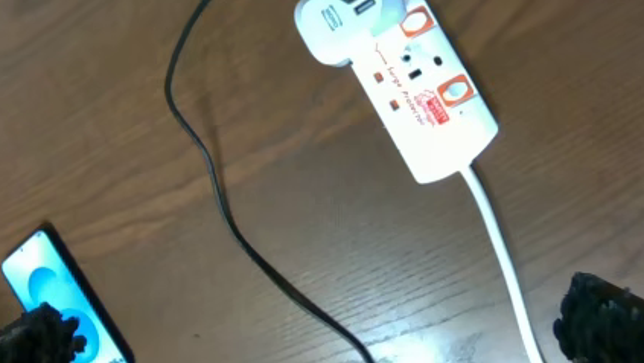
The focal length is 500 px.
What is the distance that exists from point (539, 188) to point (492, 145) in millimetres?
43

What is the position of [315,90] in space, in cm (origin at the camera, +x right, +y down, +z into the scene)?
(-0.5, -7.0, 38.0)

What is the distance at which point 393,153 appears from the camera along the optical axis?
1.221ft

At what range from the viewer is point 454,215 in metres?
0.368

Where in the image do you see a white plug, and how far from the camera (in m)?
[334,22], 0.311 m

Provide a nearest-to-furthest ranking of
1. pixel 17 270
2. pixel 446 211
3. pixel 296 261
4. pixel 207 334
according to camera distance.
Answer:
pixel 446 211, pixel 296 261, pixel 207 334, pixel 17 270

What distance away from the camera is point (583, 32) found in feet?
1.090

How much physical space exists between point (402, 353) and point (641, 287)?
0.560 feet

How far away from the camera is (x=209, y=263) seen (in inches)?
16.64

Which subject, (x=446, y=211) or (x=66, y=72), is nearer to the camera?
(x=446, y=211)

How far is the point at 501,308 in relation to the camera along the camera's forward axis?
36.9cm

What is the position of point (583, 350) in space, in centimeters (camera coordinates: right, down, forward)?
(4.4, 2.8, 8.7)

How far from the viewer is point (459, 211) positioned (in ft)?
1.203

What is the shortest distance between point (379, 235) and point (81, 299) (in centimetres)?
28.3

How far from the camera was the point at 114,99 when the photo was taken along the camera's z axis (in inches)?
16.72

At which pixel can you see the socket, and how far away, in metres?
[414, 81], 0.336 metres

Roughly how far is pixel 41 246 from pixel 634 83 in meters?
0.501

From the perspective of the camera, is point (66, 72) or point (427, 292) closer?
point (427, 292)

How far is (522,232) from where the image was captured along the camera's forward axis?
14.10 inches
